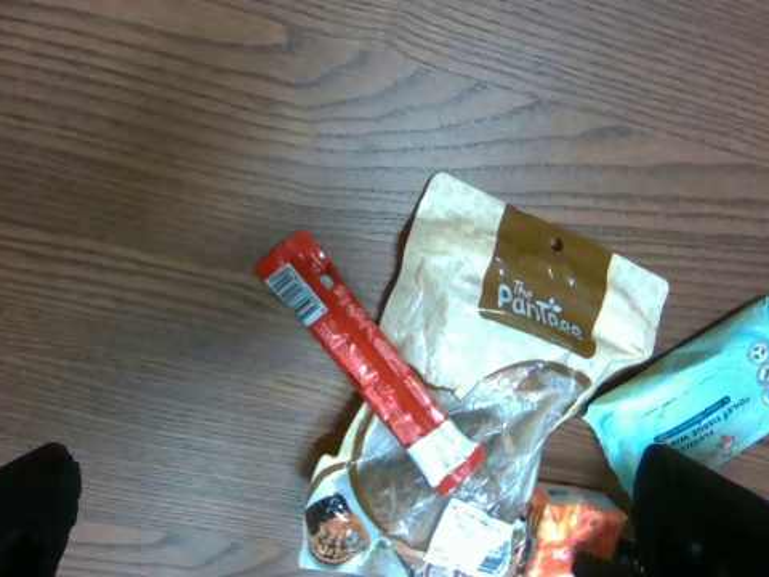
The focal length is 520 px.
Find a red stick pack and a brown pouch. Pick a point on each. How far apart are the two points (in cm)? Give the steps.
Red stick pack: at (370, 361), depth: about 26.8 cm
Brown pouch: at (537, 305), depth: about 26.4 cm
Gap in the image plane: about 8.9 cm
Depth gap = 26.8 - 26.4 = 0.4 cm
Distance = sqrt(gap in the image plane^2 + depth gap^2) = sqrt(8.9^2 + 0.4^2) = 8.9 cm
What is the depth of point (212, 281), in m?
0.267
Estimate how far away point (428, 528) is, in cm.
28.3
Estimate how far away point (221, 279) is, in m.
0.267
